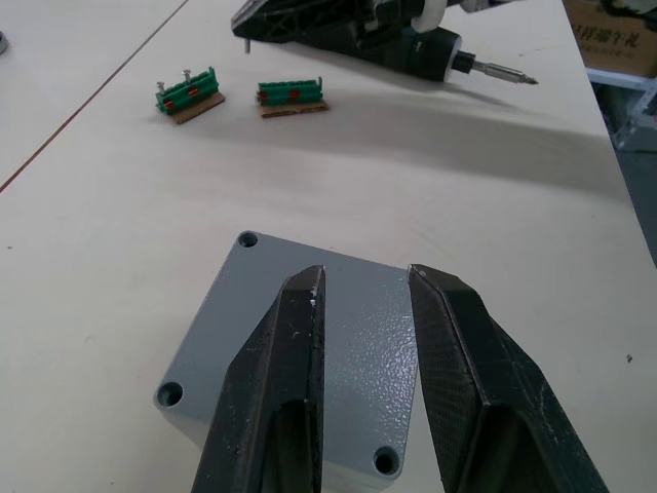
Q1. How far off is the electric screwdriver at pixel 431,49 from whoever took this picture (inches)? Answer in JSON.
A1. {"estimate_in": 12.4}

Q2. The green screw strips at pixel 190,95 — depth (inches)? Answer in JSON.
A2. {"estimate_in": 11.4}

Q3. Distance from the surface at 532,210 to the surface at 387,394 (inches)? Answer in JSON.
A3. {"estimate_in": 7.2}

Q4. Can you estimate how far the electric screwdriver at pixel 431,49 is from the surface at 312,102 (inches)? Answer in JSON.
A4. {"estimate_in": 4.1}

